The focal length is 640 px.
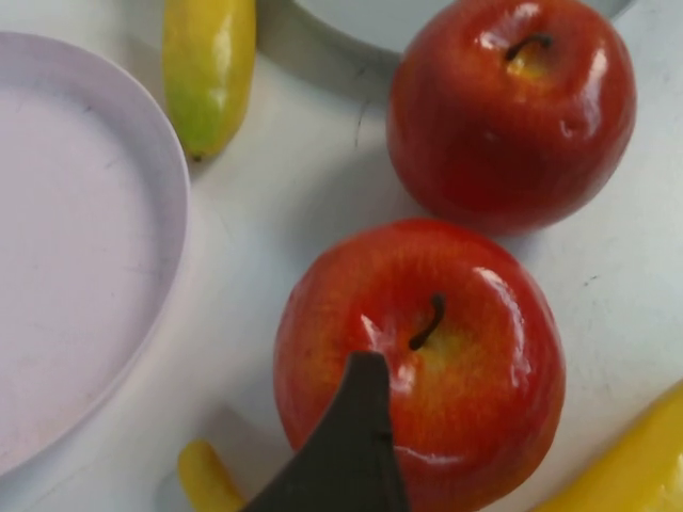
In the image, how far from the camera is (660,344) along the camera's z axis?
22.4 cm

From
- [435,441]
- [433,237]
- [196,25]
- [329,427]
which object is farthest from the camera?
[196,25]

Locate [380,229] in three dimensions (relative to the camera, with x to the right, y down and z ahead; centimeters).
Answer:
(1.2, -1.0, 17.6)

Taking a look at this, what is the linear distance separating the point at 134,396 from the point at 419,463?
11.7cm

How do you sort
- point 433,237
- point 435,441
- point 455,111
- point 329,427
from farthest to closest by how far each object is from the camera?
point 455,111 > point 433,237 > point 435,441 > point 329,427

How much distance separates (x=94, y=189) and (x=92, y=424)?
0.310 feet

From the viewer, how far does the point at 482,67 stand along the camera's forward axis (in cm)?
19.3

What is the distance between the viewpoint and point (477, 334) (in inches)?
6.16

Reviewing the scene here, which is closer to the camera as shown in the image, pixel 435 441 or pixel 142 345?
pixel 435 441

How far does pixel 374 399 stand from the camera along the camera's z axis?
0.091 metres

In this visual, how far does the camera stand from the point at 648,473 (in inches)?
7.13

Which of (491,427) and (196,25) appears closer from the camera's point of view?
(491,427)

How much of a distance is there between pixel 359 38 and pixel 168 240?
119mm

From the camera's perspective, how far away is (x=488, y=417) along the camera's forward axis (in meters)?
0.151

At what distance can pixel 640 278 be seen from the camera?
9.23 inches

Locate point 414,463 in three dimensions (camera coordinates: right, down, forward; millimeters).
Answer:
(18, 46, 149)

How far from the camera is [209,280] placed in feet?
0.797

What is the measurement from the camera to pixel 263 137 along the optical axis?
270mm

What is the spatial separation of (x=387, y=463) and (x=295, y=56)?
24.3cm

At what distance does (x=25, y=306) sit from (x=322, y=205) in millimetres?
117

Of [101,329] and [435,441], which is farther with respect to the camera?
[101,329]

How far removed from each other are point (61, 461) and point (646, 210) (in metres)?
0.228

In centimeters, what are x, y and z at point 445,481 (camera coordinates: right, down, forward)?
(2.5, 5.1, 15.1)
